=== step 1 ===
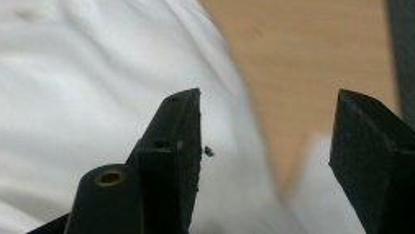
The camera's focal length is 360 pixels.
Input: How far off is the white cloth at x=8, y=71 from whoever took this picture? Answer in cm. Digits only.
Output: 27
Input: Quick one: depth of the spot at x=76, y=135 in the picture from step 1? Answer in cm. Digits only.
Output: 24
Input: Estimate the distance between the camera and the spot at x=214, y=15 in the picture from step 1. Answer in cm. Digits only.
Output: 30
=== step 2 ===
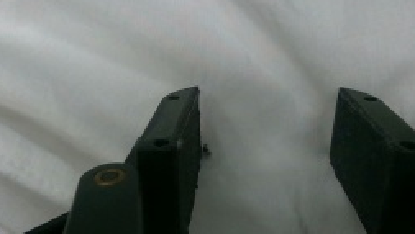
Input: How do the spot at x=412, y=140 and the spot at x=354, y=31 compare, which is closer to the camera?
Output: spot at x=412, y=140
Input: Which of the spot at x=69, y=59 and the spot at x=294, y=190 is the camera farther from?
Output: spot at x=69, y=59
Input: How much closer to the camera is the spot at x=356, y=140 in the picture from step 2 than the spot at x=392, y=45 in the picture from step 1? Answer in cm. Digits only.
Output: 94
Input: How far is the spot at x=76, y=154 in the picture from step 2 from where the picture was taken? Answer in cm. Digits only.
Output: 11
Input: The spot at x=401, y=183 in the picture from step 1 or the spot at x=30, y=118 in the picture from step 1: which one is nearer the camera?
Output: spot at x=401, y=183 in the picture from step 1
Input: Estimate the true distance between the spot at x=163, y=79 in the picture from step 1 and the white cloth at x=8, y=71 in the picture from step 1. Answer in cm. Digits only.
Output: 11
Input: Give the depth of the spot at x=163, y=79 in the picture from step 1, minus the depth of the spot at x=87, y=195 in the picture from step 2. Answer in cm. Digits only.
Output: 19
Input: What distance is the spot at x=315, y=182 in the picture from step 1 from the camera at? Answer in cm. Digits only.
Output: 21
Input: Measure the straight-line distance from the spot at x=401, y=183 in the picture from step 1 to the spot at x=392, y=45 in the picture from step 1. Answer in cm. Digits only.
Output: 111
